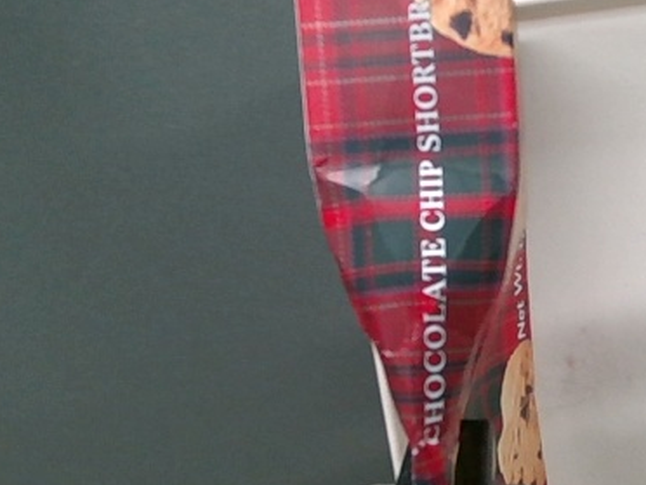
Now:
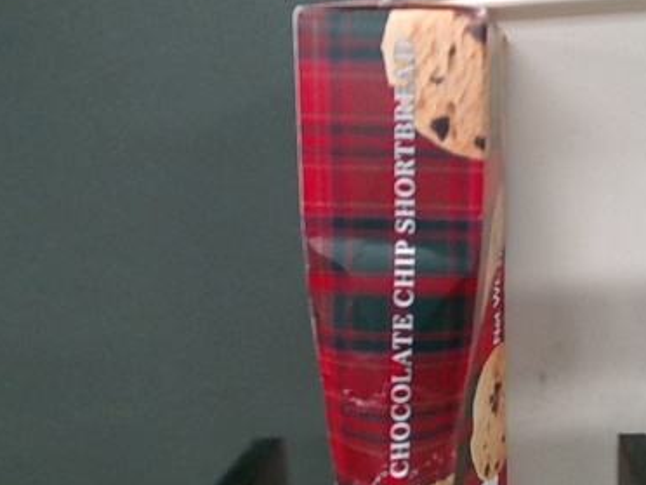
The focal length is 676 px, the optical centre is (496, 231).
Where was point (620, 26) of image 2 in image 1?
[620, 22]
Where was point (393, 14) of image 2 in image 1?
moved
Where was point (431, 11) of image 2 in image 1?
moved
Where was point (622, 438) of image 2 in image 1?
on the gripper
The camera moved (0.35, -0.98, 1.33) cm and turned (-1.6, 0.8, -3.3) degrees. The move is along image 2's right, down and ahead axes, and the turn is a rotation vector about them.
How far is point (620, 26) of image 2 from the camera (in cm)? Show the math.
Same point in image 1: (620, 22)
Lens distortion: small
Corrected for the turn = (620, 22) rotated by (1.6, -0.8, 3.3) degrees = (624, 9)
Disparity in y = 9 - 26 = -17 px
Pixels from centre = 9 - 231 = -222 px
Depth = (focal length × move down - pixels from centre × move ahead) / disparity = (676 × (-0.98) - (-222) × 1.33) / (-17) = (-662.48 - (-295.26)) / (-17) = -367.22 / (-17) = 21.6 cm
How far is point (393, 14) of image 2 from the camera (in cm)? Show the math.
Same point in image 1: it moved, so can't triangulate
Estimated depth ≈ 11.6 cm
